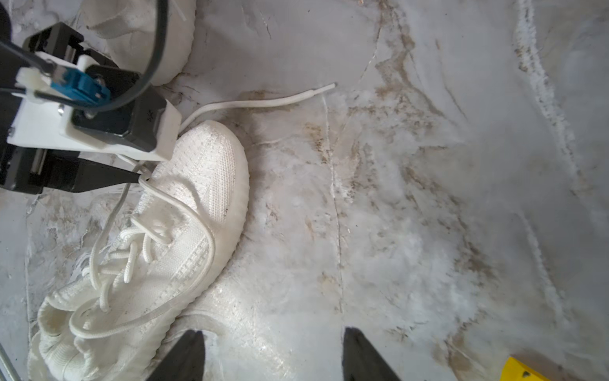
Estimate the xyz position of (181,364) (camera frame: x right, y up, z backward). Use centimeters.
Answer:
(-3.5, -4.6, -7.1)

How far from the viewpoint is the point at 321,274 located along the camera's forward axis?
206mm

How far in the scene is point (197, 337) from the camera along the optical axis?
85mm

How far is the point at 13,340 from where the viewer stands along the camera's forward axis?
262 millimetres

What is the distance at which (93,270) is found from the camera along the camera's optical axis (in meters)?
0.172

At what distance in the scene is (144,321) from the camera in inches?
7.16

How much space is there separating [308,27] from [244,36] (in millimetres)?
59

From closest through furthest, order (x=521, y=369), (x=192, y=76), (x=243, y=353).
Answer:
1. (x=521, y=369)
2. (x=243, y=353)
3. (x=192, y=76)

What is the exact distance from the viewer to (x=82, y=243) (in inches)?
9.95

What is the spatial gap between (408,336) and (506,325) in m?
0.058

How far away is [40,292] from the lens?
25.9 cm

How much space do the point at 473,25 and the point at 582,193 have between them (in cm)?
12.3

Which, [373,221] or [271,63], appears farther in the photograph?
[271,63]

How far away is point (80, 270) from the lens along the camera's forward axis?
0.250 metres

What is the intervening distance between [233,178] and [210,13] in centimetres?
16.0

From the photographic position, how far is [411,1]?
8.31 inches

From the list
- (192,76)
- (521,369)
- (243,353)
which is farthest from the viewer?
(192,76)

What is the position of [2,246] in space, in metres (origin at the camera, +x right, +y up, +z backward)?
(-0.368, -0.063, -0.276)

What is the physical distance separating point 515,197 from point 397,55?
121 mm

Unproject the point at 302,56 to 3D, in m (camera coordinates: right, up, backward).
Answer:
(-0.003, 0.105, -0.224)

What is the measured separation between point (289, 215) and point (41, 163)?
16.6cm

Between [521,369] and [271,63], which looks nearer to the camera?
[521,369]

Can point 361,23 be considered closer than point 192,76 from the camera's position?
Yes
